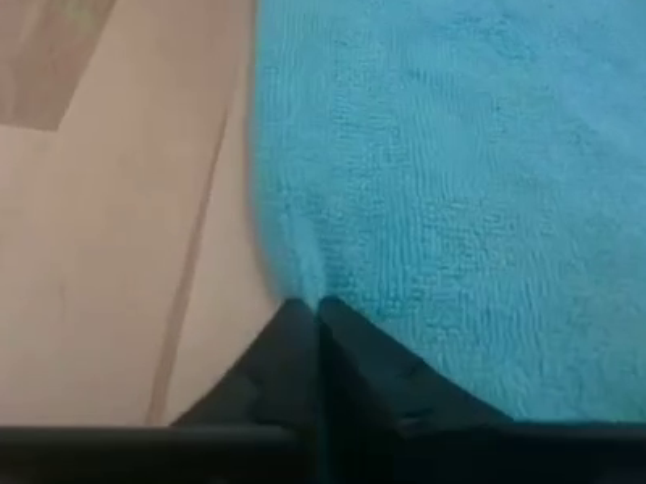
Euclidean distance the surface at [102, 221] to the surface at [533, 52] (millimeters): 125
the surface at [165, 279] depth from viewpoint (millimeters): 104
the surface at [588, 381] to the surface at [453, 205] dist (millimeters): 44
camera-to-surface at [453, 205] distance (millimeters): 125
